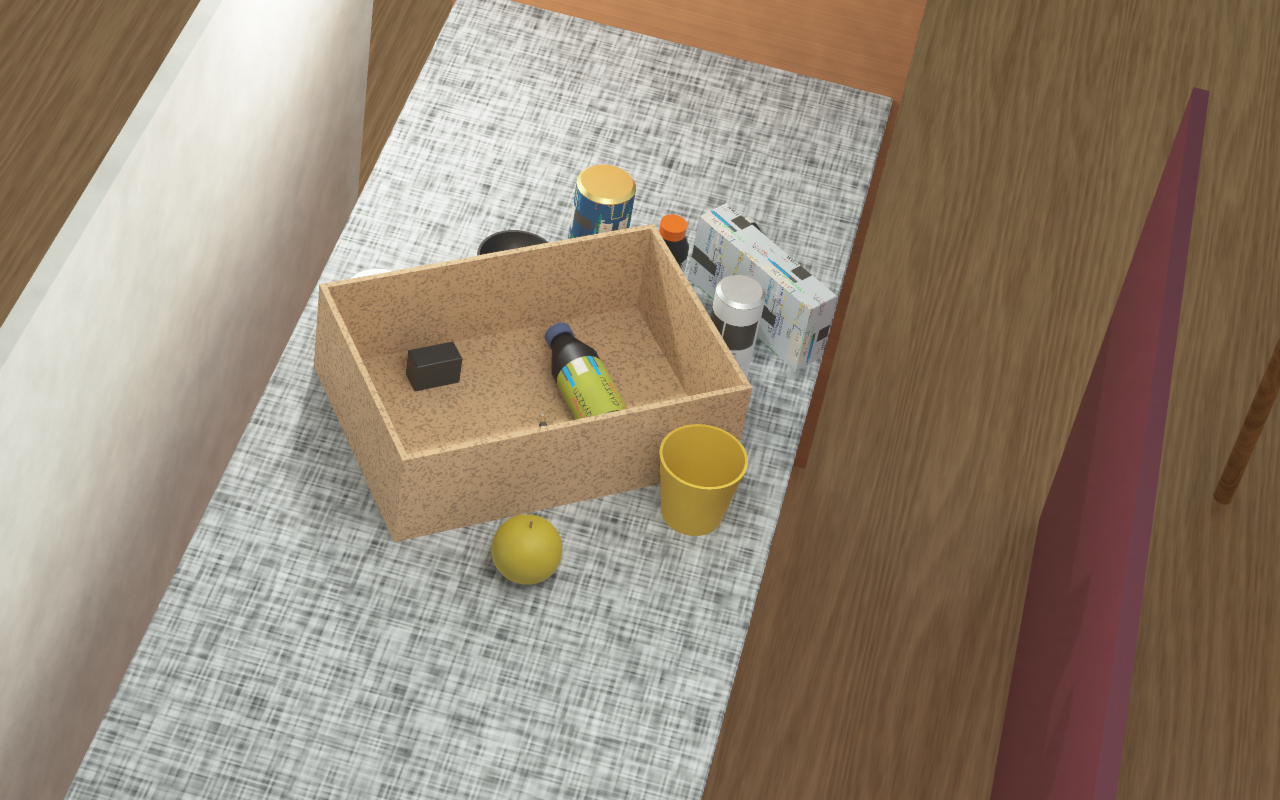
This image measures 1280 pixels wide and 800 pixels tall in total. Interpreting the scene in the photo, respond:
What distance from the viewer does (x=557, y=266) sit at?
2.897m

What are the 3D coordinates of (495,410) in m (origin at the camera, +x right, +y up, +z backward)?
(-0.153, -0.011, -2.852)

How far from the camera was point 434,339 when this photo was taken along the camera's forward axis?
9.520 feet

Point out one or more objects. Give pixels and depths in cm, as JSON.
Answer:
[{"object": "box", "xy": [780, 277], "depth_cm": 292.5}, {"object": "block", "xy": [433, 366], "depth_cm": 283.9}]

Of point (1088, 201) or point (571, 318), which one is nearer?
point (571, 318)

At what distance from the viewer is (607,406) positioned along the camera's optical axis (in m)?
2.803

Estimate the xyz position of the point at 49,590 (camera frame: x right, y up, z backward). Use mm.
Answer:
(-583, -188, -2653)

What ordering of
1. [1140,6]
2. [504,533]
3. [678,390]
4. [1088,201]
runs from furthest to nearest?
[1140,6] → [1088,201] → [678,390] → [504,533]

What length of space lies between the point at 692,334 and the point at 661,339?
8.9cm

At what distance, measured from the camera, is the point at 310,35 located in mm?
3142

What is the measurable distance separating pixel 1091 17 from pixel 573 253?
79.87 inches

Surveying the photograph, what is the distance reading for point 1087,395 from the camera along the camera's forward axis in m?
3.555

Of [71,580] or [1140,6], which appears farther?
[1140,6]

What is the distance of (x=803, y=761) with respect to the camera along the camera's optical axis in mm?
3431

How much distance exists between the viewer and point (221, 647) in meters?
2.583

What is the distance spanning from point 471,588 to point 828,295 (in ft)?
1.752

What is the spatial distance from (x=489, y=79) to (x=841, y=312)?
2.050 ft

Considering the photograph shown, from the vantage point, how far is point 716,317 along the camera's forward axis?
9.358 ft
